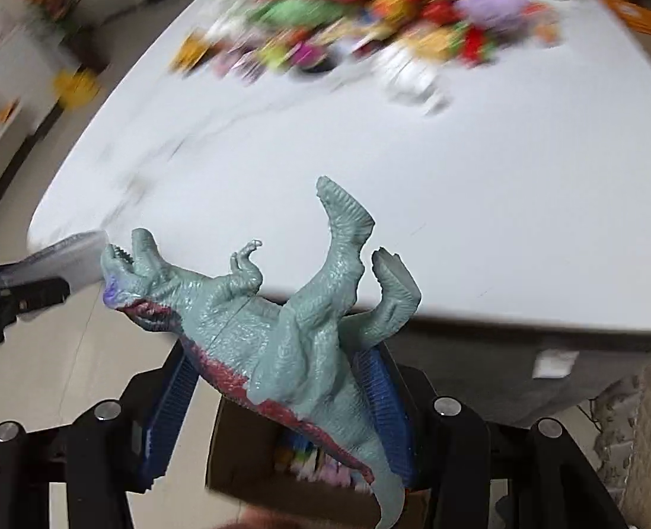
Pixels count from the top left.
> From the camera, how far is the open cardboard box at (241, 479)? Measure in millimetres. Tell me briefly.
Looks like 612 mm.
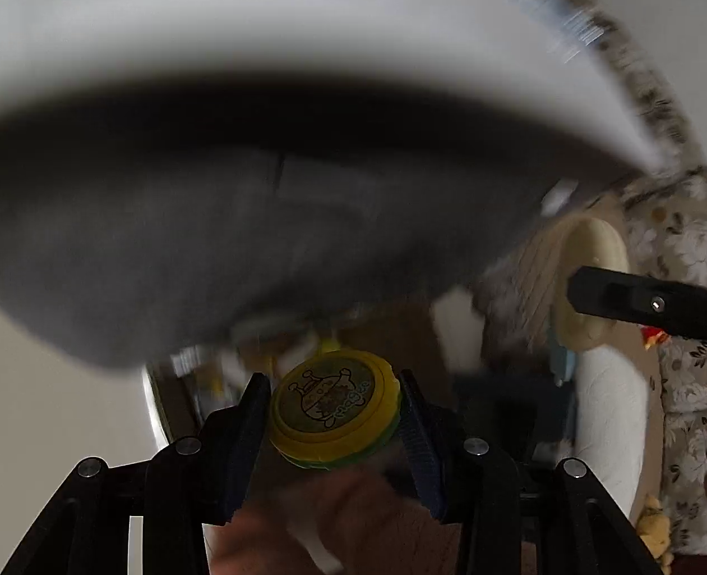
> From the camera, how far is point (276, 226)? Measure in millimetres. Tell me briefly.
Looks like 218 mm.
